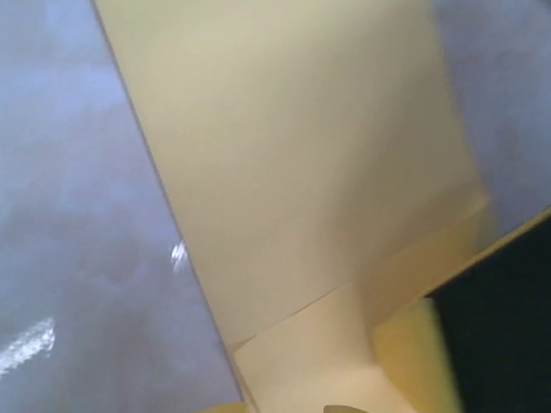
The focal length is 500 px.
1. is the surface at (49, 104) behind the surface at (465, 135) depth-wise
No.
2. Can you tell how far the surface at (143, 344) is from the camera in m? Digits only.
0.12
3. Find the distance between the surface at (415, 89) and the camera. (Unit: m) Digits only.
0.16
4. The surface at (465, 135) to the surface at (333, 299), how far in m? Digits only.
0.07
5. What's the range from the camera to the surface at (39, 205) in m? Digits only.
0.12
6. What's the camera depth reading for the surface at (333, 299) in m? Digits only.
0.14
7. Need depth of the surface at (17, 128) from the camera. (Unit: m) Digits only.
0.12
